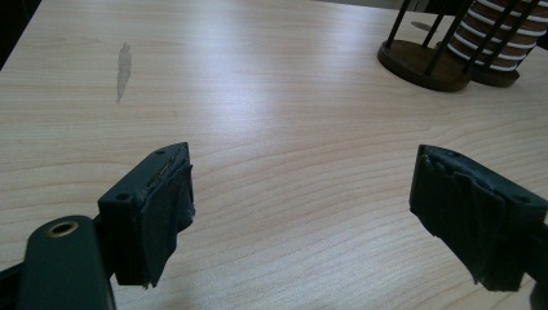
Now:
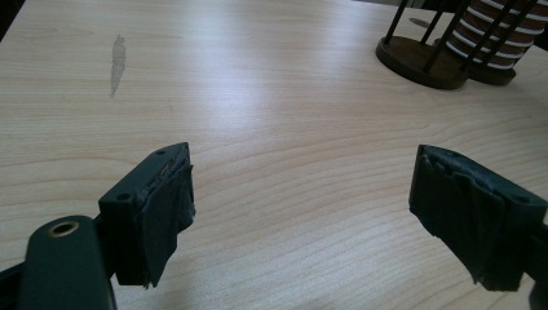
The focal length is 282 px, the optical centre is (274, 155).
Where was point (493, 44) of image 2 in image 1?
[495, 46]
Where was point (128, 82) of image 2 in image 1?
[133, 88]
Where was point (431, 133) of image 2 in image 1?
[433, 135]
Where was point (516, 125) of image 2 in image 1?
[520, 127]
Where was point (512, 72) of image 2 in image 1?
[515, 74]
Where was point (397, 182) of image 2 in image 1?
[399, 184]
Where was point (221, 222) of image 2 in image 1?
[224, 224]
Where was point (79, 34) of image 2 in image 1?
[86, 42]
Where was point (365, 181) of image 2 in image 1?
[366, 183]
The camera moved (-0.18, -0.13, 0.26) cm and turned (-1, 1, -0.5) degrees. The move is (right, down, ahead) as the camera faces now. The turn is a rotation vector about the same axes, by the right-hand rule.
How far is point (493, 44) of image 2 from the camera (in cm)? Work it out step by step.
Match in image 1: (495, 46)
Lens distortion: small
Without the rotation = (495, 46) rotated by (1, -1, 0.5) degrees = (490, 44)
Parallax in x = 490 - 493 = -3 px, too small to triangulate
Depth ~ 32.1 cm
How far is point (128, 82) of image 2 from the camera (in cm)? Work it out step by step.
Match in image 1: (133, 88)
Lens distortion: small
Without the rotation = (133, 88) rotated by (1, -1, 0.5) degrees = (127, 81)
Parallax in x = 127 - 128 = -1 px, too small to triangulate
Depth ~ 19.9 cm
